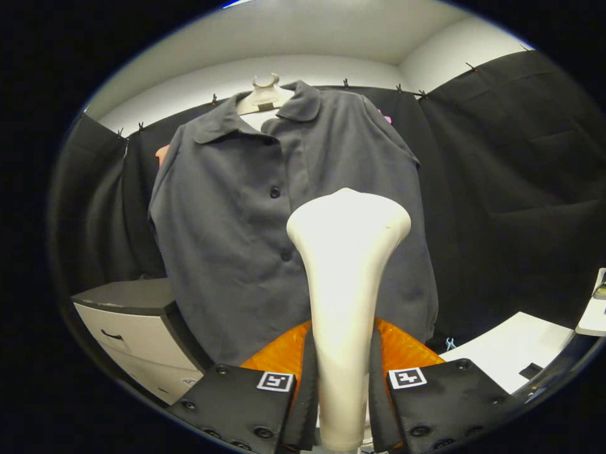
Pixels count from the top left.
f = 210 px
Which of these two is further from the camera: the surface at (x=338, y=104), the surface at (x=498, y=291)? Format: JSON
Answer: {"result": "surface at (x=498, y=291)"}
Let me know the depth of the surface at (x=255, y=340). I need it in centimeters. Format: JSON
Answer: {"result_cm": 25.3}
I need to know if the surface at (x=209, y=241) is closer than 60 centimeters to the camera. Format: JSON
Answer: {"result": true}
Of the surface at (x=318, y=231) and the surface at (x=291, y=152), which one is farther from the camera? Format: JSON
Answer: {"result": "surface at (x=291, y=152)"}
